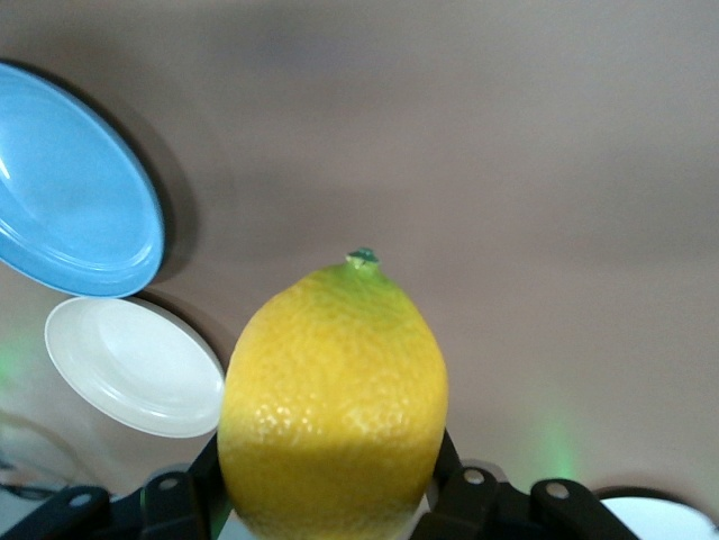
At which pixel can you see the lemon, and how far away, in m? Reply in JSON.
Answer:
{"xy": [334, 383], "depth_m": 0.102}

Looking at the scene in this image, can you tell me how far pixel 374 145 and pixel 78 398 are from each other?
0.533 meters

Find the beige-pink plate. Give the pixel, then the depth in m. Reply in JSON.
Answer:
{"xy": [134, 366], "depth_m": 0.500}

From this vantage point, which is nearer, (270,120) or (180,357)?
(270,120)

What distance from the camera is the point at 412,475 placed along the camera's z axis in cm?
10.8

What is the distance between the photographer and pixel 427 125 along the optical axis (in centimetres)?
27.5

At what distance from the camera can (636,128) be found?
0.822 feet

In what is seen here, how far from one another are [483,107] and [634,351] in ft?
0.769

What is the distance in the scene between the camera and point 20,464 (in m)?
0.770

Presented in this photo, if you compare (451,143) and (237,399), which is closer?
(237,399)

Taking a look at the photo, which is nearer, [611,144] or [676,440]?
[611,144]

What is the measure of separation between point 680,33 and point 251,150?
0.856 feet

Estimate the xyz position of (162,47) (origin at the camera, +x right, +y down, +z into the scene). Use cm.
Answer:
(-13.1, -14.6, 28.2)

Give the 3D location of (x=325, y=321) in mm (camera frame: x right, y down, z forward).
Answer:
(-9, 12, 109)

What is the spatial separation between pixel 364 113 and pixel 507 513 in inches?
9.44

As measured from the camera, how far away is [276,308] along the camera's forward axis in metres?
0.117

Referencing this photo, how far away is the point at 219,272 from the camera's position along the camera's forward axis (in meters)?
0.395

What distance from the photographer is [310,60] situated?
0.875 feet

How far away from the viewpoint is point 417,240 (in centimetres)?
32.7
